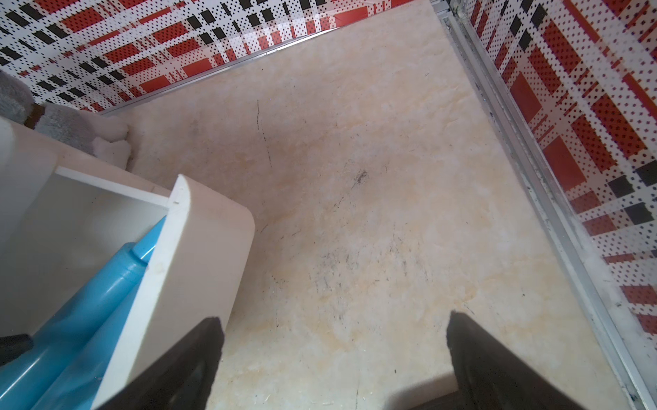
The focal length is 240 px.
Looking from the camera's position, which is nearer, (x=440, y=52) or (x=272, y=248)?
(x=272, y=248)

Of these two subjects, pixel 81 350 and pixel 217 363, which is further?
pixel 81 350

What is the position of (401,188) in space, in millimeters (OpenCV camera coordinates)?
(108, -23, 347)

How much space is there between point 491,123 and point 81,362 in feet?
1.658

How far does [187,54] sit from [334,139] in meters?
0.408

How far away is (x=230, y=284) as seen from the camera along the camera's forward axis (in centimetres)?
18.3

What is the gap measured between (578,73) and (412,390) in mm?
402

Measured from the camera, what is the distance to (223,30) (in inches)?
19.53

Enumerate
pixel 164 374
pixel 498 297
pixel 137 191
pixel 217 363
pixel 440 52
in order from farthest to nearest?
pixel 440 52 → pixel 498 297 → pixel 137 191 → pixel 217 363 → pixel 164 374

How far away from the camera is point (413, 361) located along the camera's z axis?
0.281 metres

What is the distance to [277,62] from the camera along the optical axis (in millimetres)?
483

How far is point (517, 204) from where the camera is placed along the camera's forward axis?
1.007 ft

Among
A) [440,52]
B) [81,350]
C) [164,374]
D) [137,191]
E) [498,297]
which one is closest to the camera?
[164,374]

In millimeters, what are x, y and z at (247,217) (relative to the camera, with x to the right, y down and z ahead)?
(-68, 9, 201)

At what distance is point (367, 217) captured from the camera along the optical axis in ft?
1.131

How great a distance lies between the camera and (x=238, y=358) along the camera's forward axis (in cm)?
32.6

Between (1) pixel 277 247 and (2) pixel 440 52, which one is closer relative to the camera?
(1) pixel 277 247

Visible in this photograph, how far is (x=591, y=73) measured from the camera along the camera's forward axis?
26.0 centimetres

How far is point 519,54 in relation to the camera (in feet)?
1.175

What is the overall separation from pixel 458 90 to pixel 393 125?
4.56 inches

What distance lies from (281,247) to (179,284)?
219 millimetres

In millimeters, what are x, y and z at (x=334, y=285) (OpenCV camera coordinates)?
(9, 103, 326)

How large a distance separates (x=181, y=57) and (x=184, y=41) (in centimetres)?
3.8
